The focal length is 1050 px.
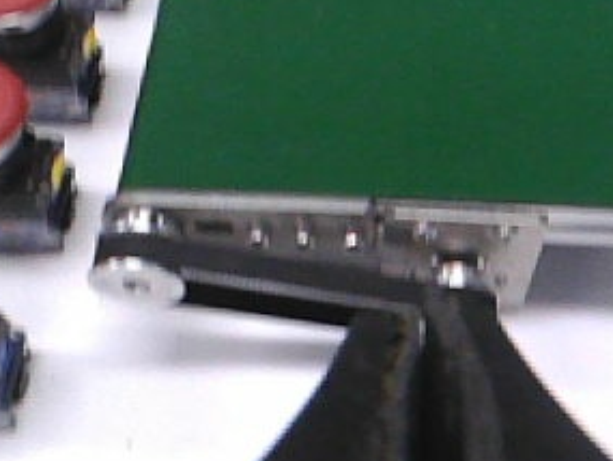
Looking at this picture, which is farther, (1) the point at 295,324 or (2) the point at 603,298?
(2) the point at 603,298

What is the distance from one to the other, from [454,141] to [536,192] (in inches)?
1.19

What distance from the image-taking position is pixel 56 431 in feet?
1.181

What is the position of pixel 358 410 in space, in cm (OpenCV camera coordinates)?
(0.5, 1.6, 9.6)

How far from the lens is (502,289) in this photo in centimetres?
34.7

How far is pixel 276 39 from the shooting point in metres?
0.346

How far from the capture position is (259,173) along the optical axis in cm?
32.0

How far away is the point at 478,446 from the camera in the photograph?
89mm

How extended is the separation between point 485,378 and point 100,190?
319mm

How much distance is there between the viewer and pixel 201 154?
32.5 cm

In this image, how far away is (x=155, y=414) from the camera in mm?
360

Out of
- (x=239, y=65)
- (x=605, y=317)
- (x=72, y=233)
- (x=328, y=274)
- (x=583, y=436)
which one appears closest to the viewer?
(x=583, y=436)

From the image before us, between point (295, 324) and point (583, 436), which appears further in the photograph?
point (295, 324)

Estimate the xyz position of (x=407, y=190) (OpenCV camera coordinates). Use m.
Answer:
(0.030, -0.012, 0.314)

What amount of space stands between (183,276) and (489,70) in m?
0.116

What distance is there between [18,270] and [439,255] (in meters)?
0.155

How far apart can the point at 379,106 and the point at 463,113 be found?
0.087 feet

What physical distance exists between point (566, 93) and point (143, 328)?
0.165 metres

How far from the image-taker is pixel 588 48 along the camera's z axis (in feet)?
1.103

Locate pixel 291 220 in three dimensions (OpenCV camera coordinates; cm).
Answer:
(-0.4, -0.3, 31.7)

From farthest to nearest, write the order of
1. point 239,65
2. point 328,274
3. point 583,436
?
point 239,65, point 328,274, point 583,436

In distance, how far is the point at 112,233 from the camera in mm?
312

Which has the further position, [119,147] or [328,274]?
[119,147]
